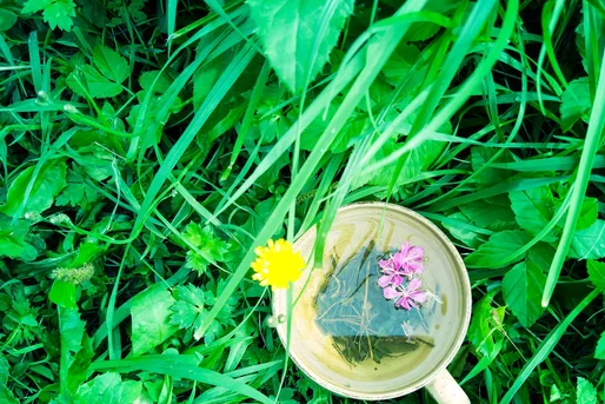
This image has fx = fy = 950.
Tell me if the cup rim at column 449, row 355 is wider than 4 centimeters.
Yep.
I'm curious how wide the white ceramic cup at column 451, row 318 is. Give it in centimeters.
9.3
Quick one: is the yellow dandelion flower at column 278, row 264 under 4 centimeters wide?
Yep.
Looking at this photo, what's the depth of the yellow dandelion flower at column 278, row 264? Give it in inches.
16.1
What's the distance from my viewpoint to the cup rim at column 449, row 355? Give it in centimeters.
43.9
